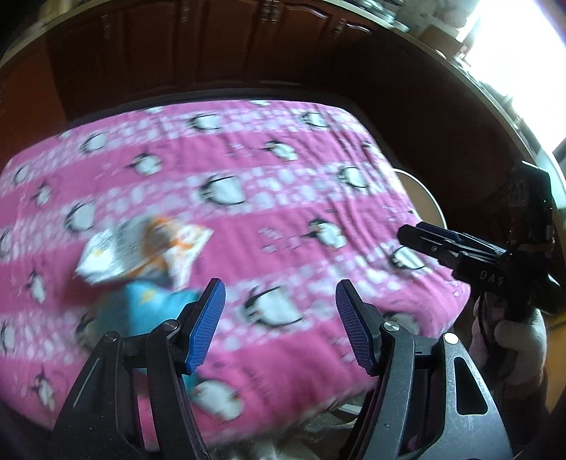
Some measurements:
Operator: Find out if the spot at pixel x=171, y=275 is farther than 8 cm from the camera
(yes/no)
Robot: Yes.
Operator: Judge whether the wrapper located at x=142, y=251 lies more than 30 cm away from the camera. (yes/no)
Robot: No.
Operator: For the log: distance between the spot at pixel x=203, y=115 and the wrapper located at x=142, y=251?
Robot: Close to 24.5 cm.
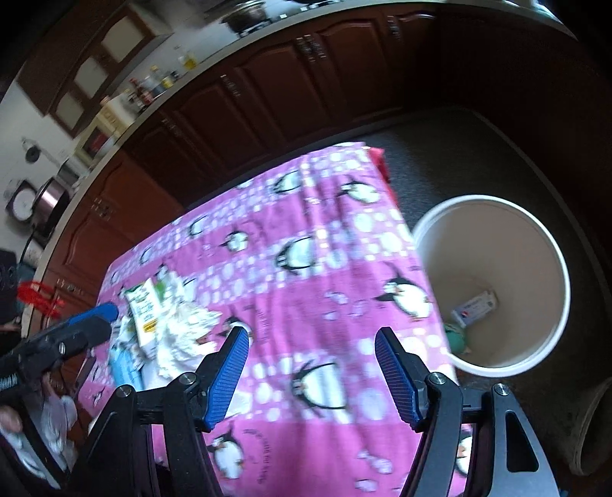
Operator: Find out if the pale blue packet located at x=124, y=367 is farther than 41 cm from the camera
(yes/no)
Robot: No.
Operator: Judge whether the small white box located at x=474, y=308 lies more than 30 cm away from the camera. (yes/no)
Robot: Yes.
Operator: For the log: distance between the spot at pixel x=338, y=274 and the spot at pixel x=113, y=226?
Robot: Close to 127.5 cm.
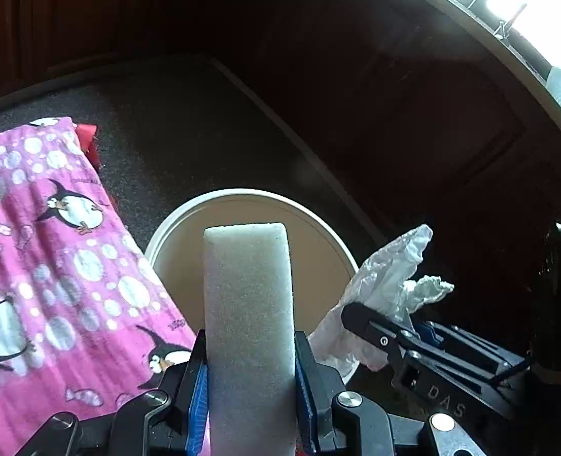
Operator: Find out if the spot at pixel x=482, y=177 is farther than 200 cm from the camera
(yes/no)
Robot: No.
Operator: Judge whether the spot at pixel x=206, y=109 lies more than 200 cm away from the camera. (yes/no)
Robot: No.
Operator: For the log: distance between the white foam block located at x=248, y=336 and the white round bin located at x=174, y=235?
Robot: Close to 27.4 cm.
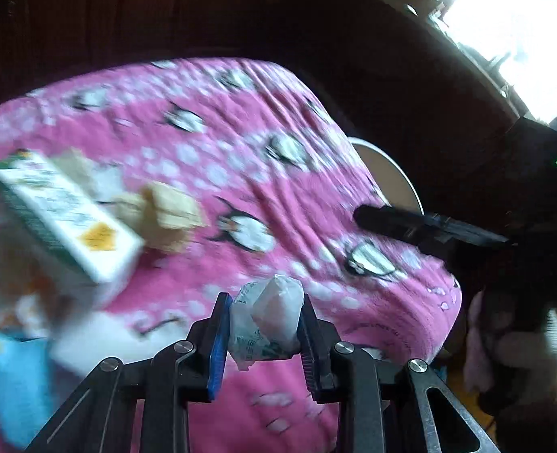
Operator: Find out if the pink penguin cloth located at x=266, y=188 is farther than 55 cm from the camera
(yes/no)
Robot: No.
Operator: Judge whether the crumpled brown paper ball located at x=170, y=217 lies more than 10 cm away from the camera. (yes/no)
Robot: Yes.
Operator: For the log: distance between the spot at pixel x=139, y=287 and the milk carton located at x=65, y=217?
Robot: Close to 7.6 cm.
